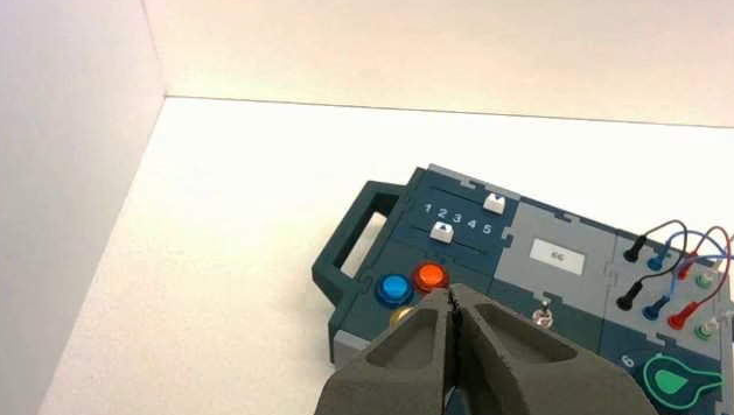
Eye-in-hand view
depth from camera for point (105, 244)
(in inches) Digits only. 21.2
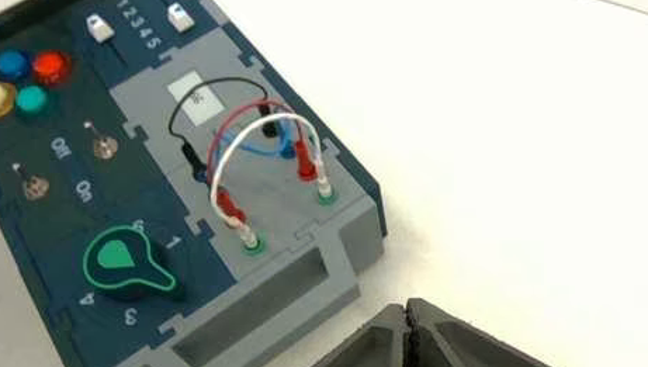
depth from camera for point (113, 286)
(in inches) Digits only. 14.1
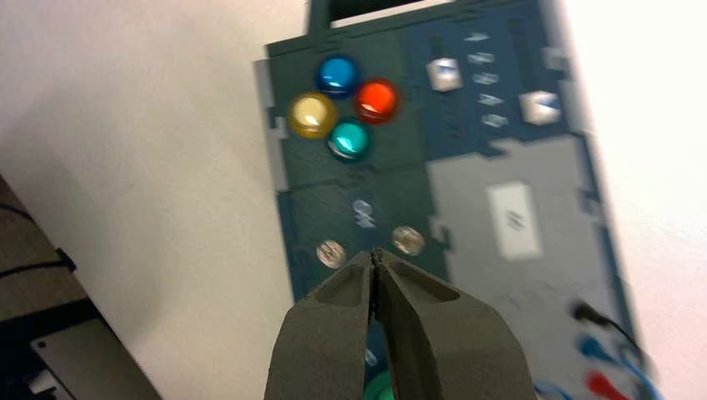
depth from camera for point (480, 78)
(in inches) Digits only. 9.6
